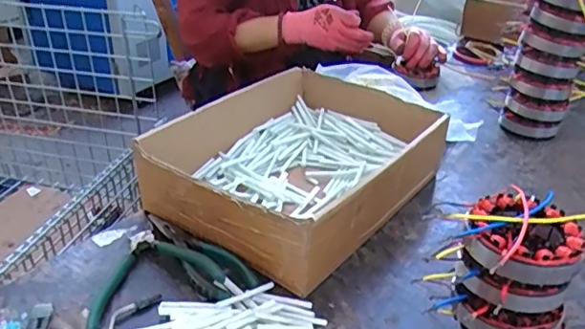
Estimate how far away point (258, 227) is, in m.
0.602
